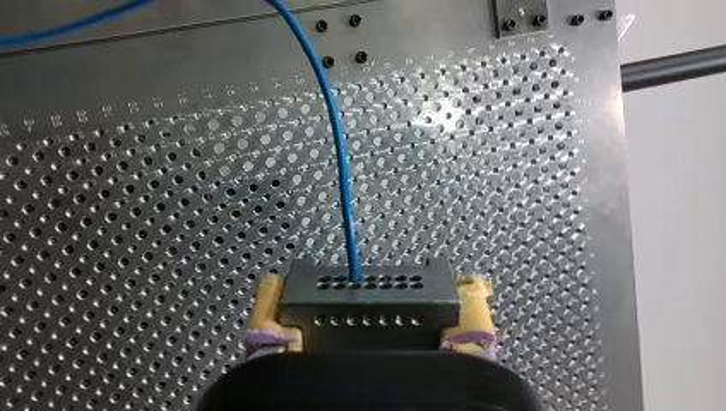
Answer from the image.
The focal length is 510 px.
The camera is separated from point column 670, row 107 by 664 mm.
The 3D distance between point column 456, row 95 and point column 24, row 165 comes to 373 mm.
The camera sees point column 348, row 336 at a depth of 116 mm.
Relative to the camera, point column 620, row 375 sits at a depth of 572 mm.
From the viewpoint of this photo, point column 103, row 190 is 438 mm away.
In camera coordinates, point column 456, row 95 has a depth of 481 mm.
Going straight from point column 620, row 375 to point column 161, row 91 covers 549 mm.
